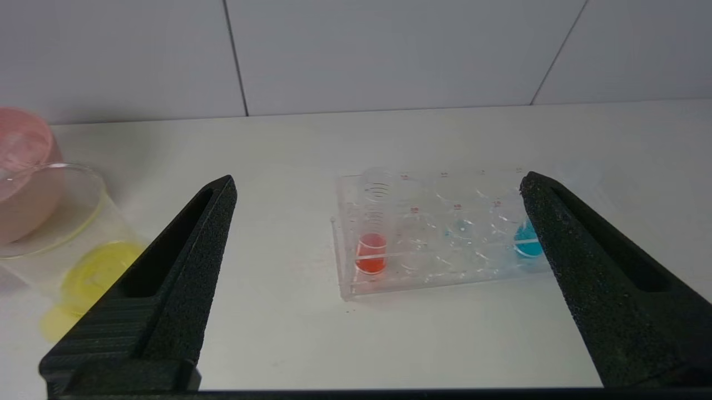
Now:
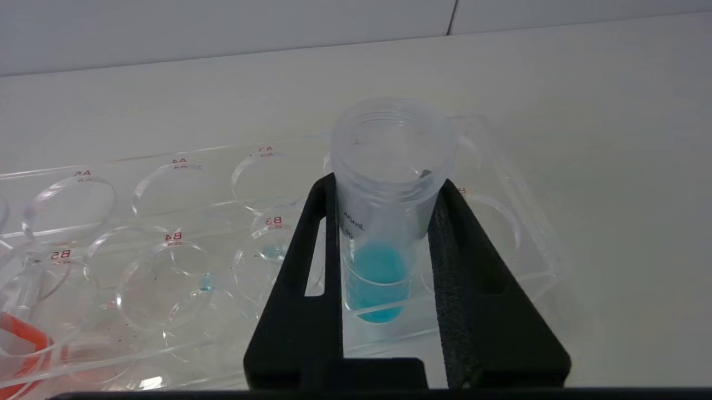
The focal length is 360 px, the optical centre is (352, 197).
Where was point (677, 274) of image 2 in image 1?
[662, 250]
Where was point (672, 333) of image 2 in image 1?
hidden
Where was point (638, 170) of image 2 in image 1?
[640, 194]
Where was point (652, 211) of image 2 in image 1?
[648, 217]
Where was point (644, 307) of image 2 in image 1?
hidden
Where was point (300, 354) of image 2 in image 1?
on the gripper
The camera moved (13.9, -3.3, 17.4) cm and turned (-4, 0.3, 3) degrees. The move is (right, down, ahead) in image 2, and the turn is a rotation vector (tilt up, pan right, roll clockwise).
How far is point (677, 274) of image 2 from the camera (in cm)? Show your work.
In image 1: (662, 250)
Lens distortion: small
Without the rotation = (662, 250) rotated by (4, -0.3, -3) degrees = (658, 208)
Shift in y = 208 - 274 = -66 px
Pixels from centre = 208 - 197 = 11 px
Depth = (focal length * move down - pixels from centre * move ahead) / shift = (360 * (-3.3) - 11 * 17.4) / (-66) = (-1188 - 191.4) / (-66) = -1379.4 / (-66) = 20.9 cm
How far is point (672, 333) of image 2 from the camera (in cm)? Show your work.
In image 1: hidden, so can't triangulate
Estimated depth ≈ 19.1 cm
